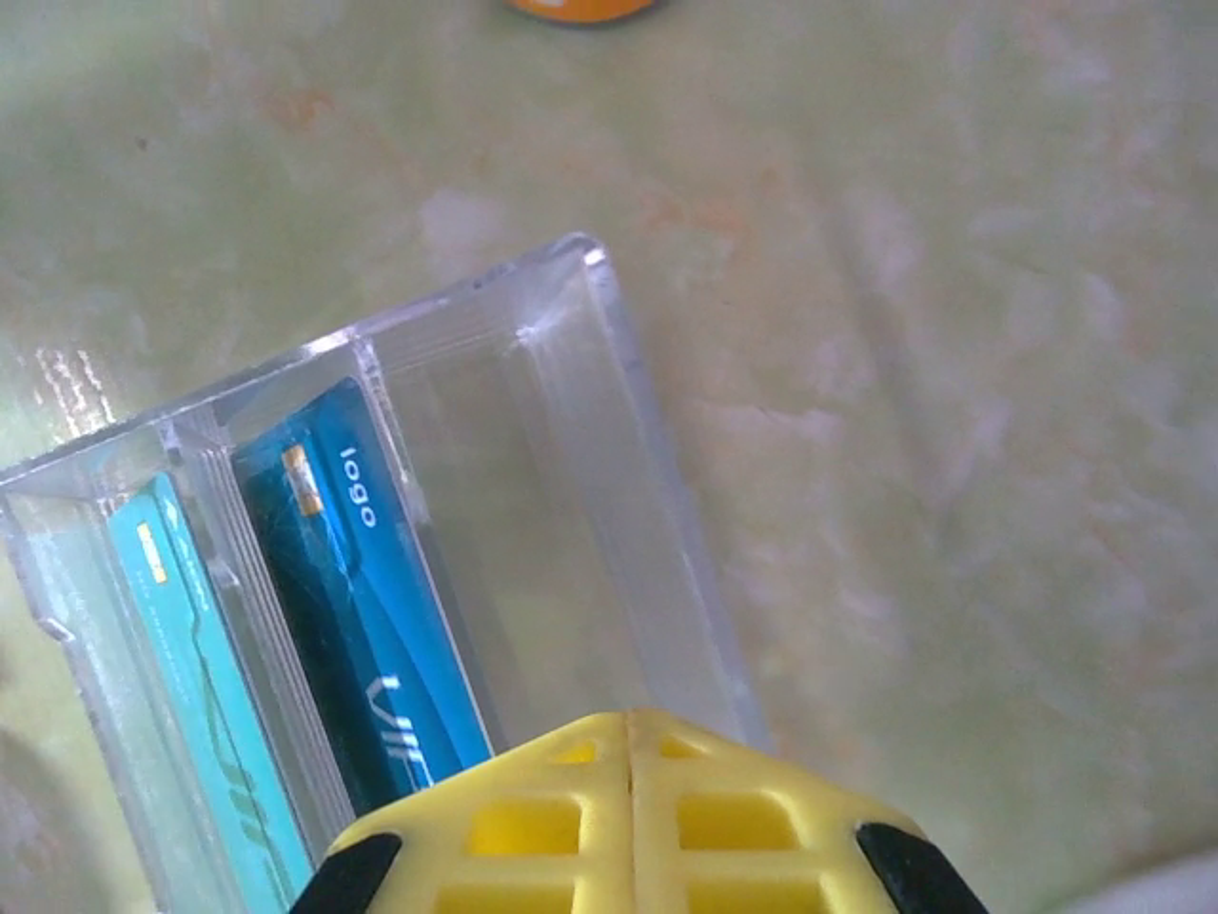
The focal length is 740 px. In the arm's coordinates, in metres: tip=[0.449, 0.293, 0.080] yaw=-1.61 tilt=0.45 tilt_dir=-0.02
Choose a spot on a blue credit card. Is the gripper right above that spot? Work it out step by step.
Blue credit card: pixel (339, 547)
Where the gripper would land: (628, 636)
Gap right in the picture ≈ -0.043 m
Gap up in the picture ≈ 0.024 m
Picture right, in the arm's axes = (cos(yaw), sin(yaw)) = (cos(-1.61), sin(-1.61)) = (-0.039, -0.999)
Picture up, in the arm's axes = (-sin(yaw), cos(yaw)) = (0.999, -0.039)
Move = gap right · picture right + gap up · picture up = -0.043 · (-0.039, -0.999) + 0.024 · (0.999, -0.039) = (0.026, 0.042) m
Target = tip + move = (0.449, 0.293) + (0.026, 0.042) = (0.475, 0.335) m
Length of the move = √(0.026² + 0.042²) = 0.049 m
Lined up (within 0.02 m)? 0.049 ≥ 0.02, so no
